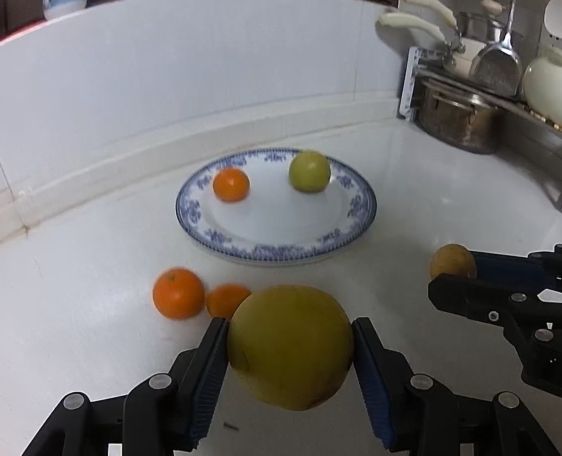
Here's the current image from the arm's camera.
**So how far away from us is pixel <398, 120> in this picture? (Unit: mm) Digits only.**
595

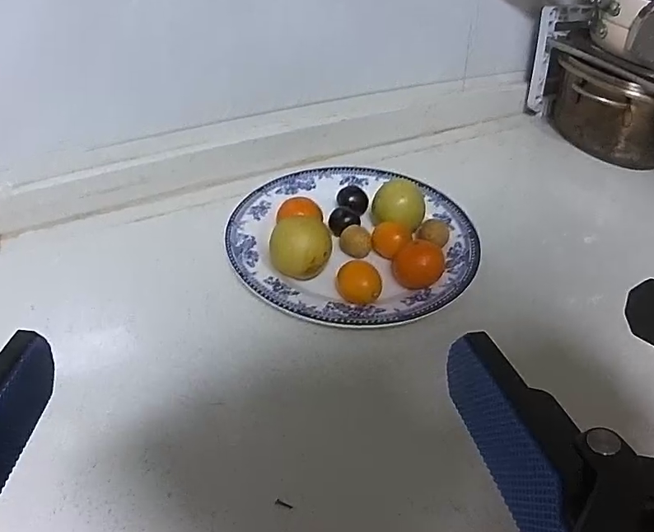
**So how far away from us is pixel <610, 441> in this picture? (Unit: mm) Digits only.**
77

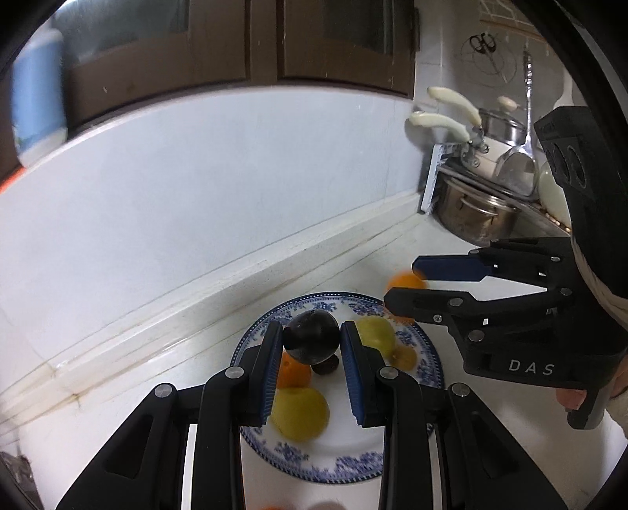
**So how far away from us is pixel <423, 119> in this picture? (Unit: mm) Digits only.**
311

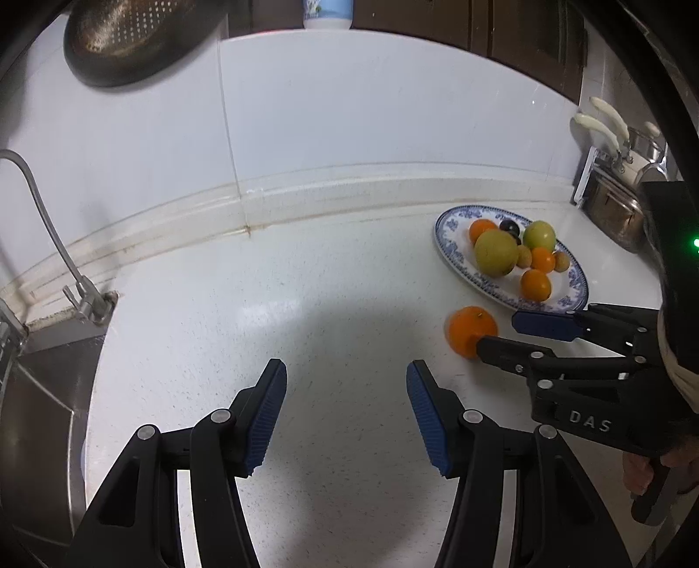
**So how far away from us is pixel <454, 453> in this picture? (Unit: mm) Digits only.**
63

